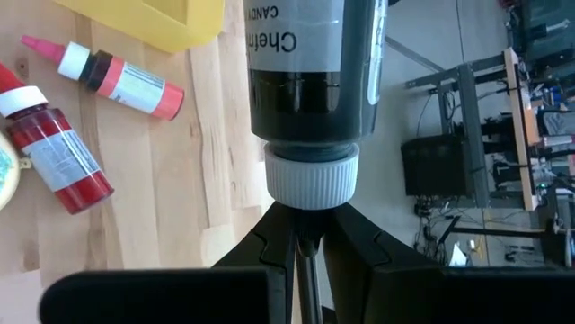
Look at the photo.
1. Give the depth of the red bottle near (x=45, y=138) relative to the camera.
8.0 inches
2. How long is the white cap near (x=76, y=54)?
1.0 inches
